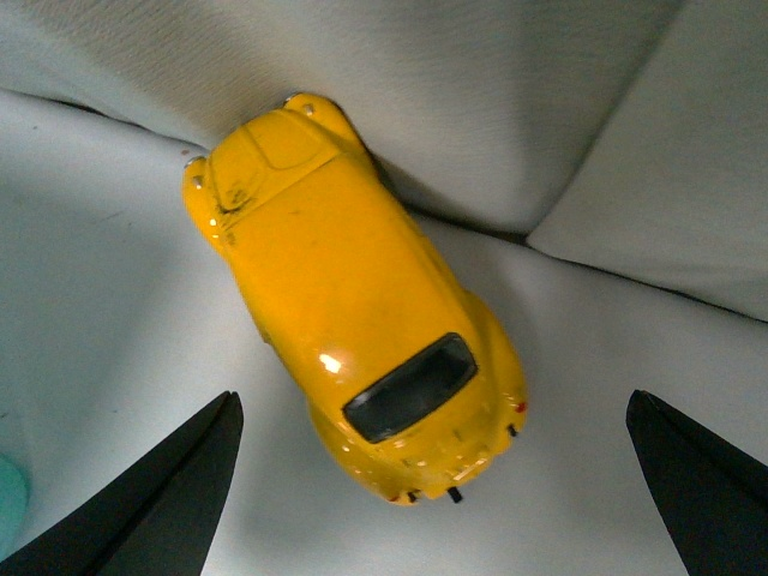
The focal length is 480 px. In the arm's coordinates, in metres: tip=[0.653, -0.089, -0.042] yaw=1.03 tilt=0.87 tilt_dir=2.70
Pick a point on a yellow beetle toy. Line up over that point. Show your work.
Yellow beetle toy: at (361, 324)
Where the gripper would land: (425, 395)
Gap right in the image ≈ -0.011 m
Gap up in the image ≈ 0.011 m
Image right, in the arm's axes = (cos(yaw), sin(yaw)) = (cos(1.03), sin(1.03)) = (0.515, 0.857)
Image up, in the arm's axes = (-sin(yaw), cos(yaw)) = (-0.857, 0.515)
Move = gap right × image right + gap up × image up = -0.011 × (0.515, 0.857) + 0.011 × (-0.857, 0.515) = (-0.015, -0.004) m
Goal = tip + move = (0.653, -0.089) + (-0.015, -0.004) = (0.638, -0.093) m
Distance to move = √((-0.015)² + (-0.004)²) = 0.016 m
Lined up already (within 0.02 m)? 0.016 < 0.02, so yes
